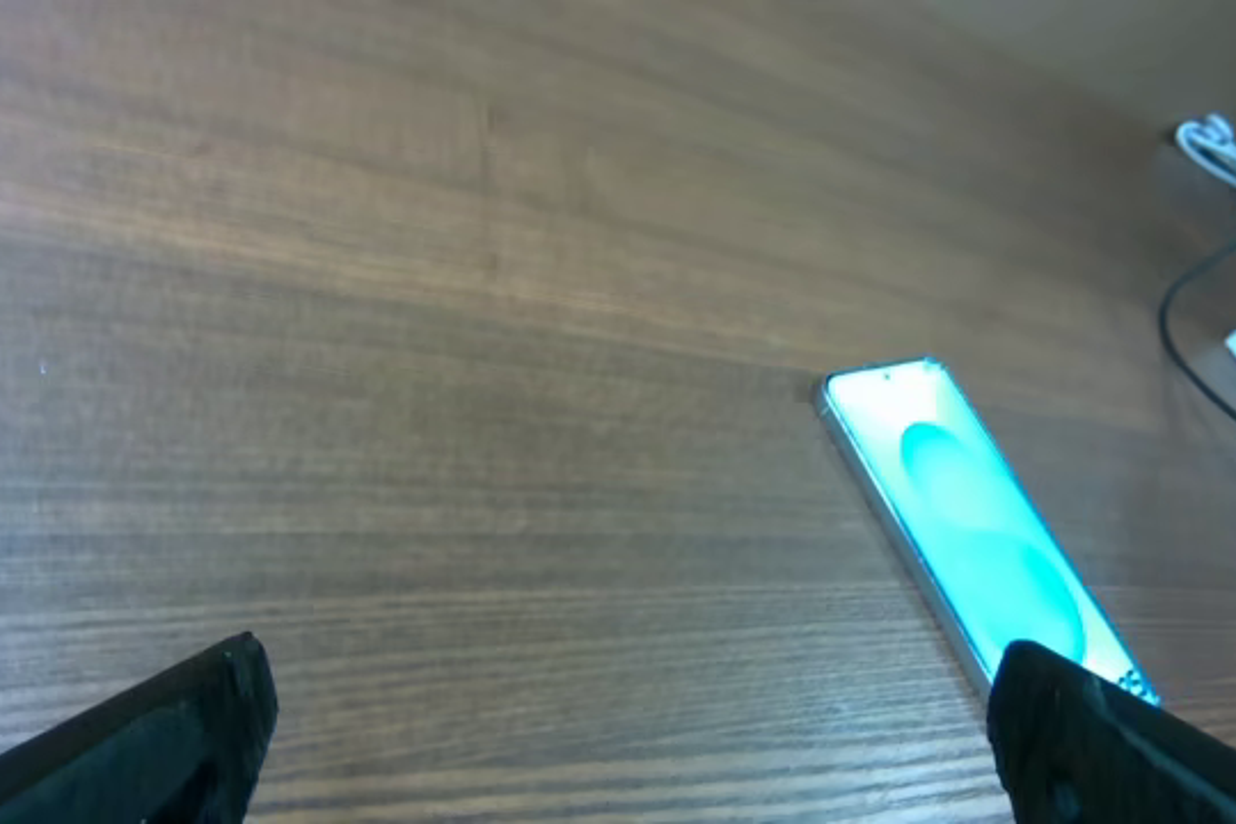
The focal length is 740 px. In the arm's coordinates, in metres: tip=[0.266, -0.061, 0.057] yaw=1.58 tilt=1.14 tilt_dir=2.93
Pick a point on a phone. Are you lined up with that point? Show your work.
Phone: at (1005, 593)
Going straight down, the gripper lands at: (478, 778)
Offset right in the image ≈ 0.166 m
Offset up in the image ≈ 0.068 m
Image right, in the arm's axes = (cos(yaw), sin(yaw)) = (cos(1.58), sin(1.58)) = (-0.009, 1.000)
Image up, in the arm's axes = (-sin(yaw), cos(yaw)) = (-1.000, -0.009)
Move = offset right × image right + offset up × image up = 0.166 × (-0.009, 1.000) + 0.068 × (-1.000, -0.009) = (-0.069, 0.165) m
New position = tip + move = (0.266, -0.061) + (-0.069, 0.165) = (0.197, 0.104) m
Length of the move = √((-0.069)² + 0.165²) = 0.179 m
Lined up (within 0.02 m)? 0.179 ≥ 0.02, so no
